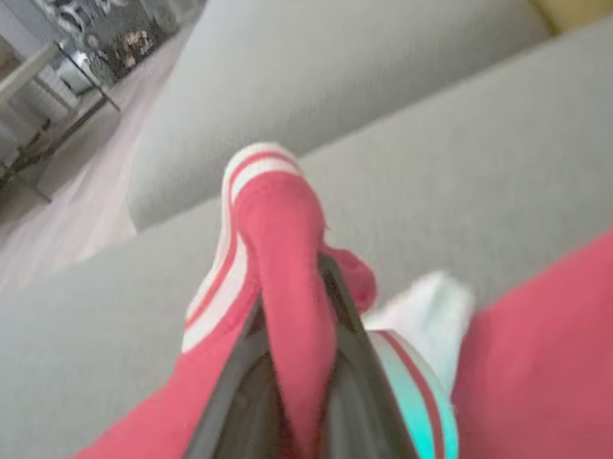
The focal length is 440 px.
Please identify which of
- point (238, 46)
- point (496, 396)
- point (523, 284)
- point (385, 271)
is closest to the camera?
point (496, 396)

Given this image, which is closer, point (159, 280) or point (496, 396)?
point (496, 396)

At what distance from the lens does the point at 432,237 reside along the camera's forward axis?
208 mm

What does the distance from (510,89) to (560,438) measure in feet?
0.697

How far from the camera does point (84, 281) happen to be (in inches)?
15.52

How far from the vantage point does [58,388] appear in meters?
0.291

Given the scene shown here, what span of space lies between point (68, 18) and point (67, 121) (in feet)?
2.690

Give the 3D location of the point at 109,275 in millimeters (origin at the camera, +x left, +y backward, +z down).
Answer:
(171, -374, 40)

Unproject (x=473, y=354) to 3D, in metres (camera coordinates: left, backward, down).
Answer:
(-0.056, -0.147, 0.042)

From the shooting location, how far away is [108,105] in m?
2.597

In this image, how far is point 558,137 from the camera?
21.3 cm

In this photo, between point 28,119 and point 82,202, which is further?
point 28,119

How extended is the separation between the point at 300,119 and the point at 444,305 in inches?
14.47

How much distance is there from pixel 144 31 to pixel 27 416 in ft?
10.460

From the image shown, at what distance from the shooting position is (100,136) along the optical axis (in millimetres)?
2263

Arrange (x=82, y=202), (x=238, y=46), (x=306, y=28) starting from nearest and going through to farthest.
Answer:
(x=306, y=28)
(x=238, y=46)
(x=82, y=202)

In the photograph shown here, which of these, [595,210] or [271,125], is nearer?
[595,210]

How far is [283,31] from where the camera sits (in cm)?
58.4

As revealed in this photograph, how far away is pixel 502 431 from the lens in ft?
0.412

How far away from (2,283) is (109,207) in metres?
0.541

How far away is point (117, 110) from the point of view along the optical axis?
2391 millimetres

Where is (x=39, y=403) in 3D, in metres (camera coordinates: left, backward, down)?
(0.183, -0.291, 0.119)

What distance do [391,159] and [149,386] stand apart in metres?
0.196
